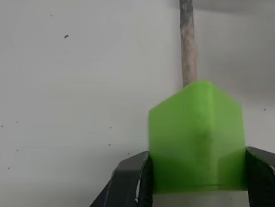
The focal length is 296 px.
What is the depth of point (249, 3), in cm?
12.7
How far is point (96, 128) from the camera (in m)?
0.11
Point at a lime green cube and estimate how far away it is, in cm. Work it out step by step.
Pixel: (196, 137)
Endpoints: (194, 82), (199, 190)
Apparent span = √((199 - 194)² + (190 - 82)²) = 108 px
Real span ≈ 3.1 cm
Distance = focal length · real span / apparent span = 296 · 3.1 / 108 = 8.5 cm
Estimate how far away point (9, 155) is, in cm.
10.0
